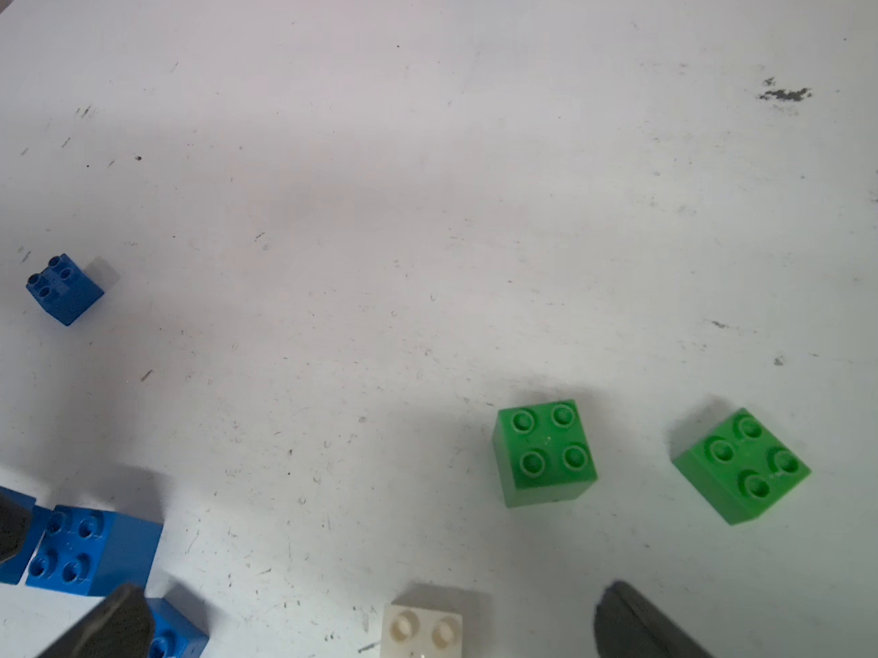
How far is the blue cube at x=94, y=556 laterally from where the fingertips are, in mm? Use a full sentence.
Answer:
I need to move sideways to line up with the blue cube at x=94, y=556, and the move is 119 millimetres left.
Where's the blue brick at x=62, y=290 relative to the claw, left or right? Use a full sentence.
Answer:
To center on the blue brick at x=62, y=290, the arm must translate left.
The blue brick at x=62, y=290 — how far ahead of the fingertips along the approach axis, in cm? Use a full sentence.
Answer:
The fingertips would draw even with the blue brick at x=62, y=290 after a forward move of 21.3 centimetres.
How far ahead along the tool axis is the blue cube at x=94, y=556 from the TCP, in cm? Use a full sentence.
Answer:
Looking down the gripper's axis, the fingertips are behind the blue cube at x=94, y=556 by 7.2 centimetres.
